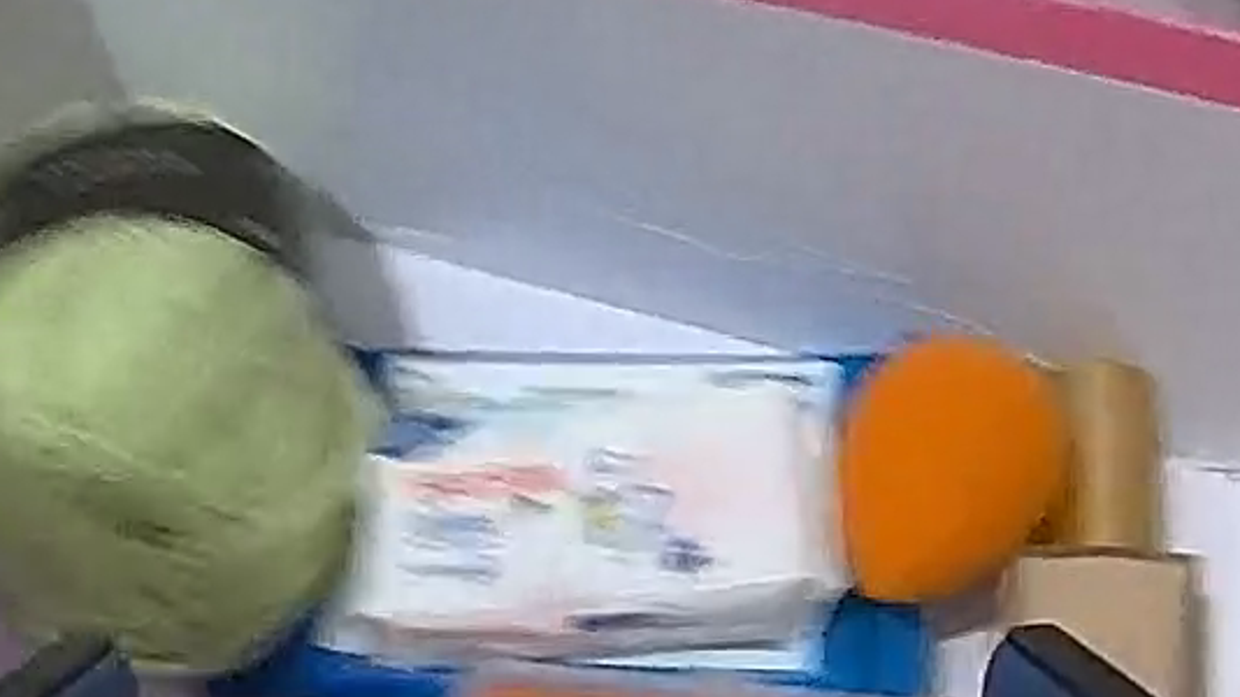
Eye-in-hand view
Which is longer when measured in real life, the green yarn ball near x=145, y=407 or the sponge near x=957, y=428?
green yarn ball
Given that the sponge won't move, must the green yarn ball go left or right to reach it?
right
